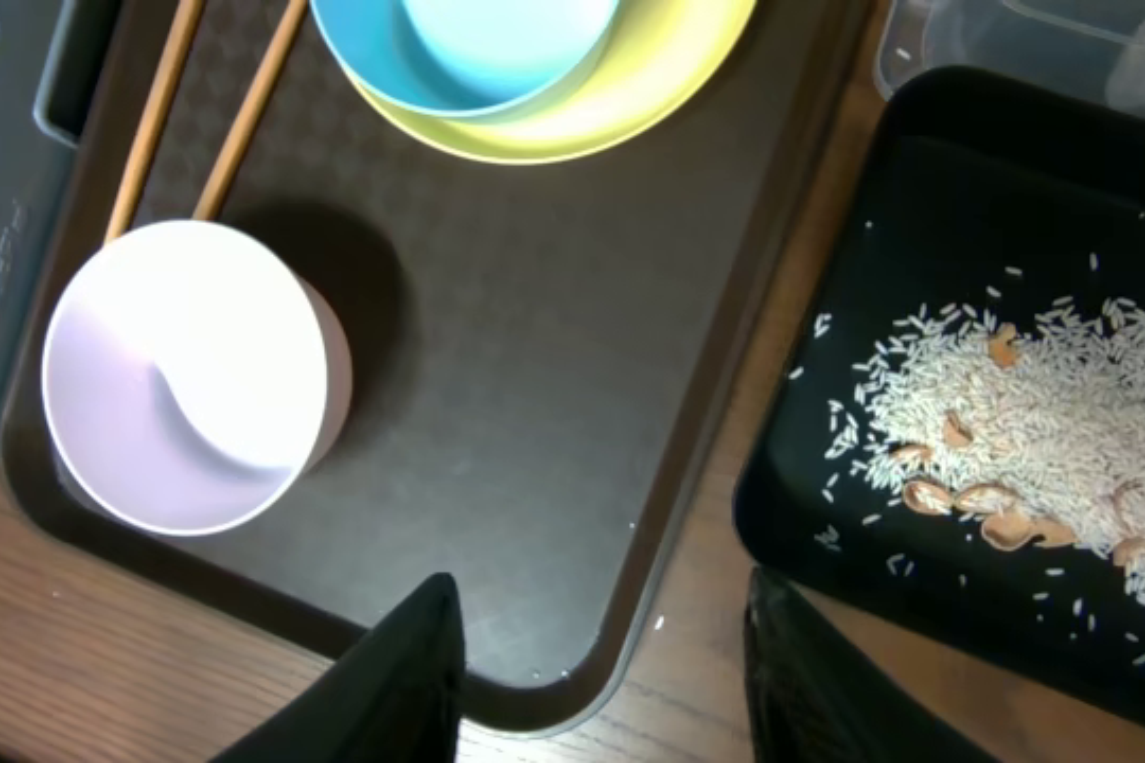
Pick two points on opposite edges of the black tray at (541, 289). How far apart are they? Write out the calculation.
True span ≈ 30.3 cm
Opposite edges: (85, 150), (727, 383)
Span in the image = √((727 - 85)² + (383 - 150)²) = 683 px
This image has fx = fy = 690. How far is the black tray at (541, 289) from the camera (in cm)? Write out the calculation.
Depth = focal length × true span / span in the image = 690 × 30.3 / 683 = 30.6 cm
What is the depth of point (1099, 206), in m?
0.26
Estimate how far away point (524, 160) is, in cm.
27.0
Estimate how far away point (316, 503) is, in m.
0.30
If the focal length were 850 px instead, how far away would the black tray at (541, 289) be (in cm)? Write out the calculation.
Depth = focal length × true span / span in the image = 850 × 30.3 / 683 = 37.7 cm
